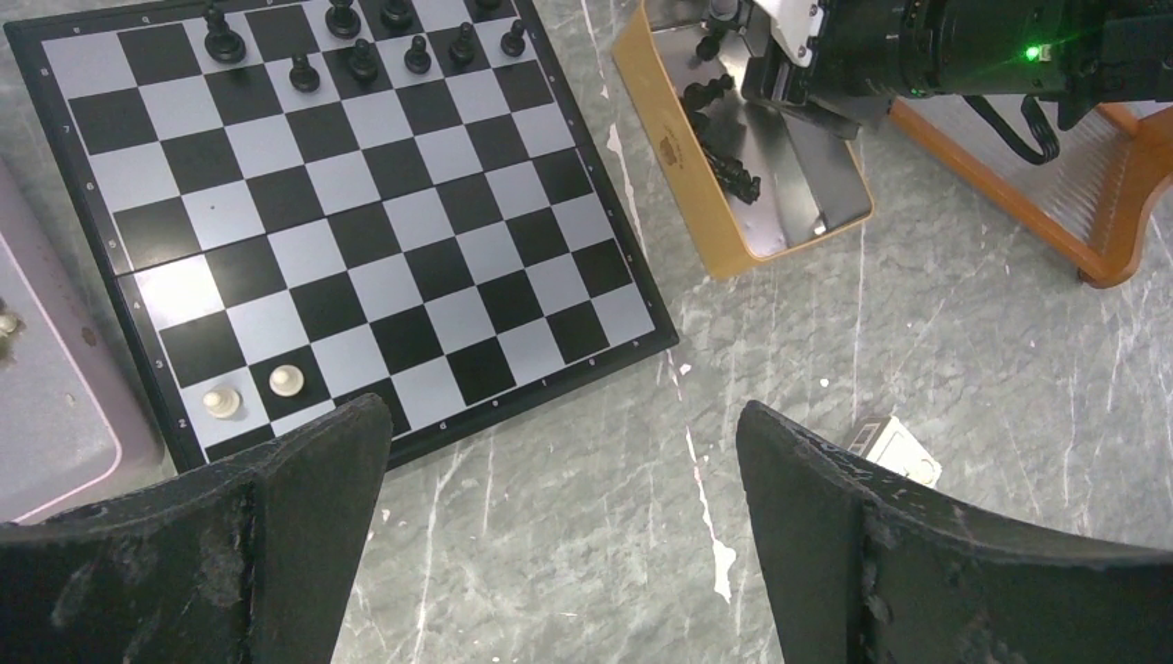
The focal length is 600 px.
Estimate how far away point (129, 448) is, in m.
0.262
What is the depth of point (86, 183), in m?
0.298
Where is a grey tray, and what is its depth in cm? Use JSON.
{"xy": [56, 389], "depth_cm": 29.1}
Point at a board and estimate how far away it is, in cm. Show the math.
Pixel: (360, 223)
Endpoints: (106, 282), (573, 99)
Size in the image = √((573 − 106)² + (282 − 99)²) = 502 px
Actual size ≈ 28.0 cm
Distance = focal length × actual size ÷ size in the image = 600 × 28.0 ÷ 502 = 33.5 cm
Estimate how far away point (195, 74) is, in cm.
32.2
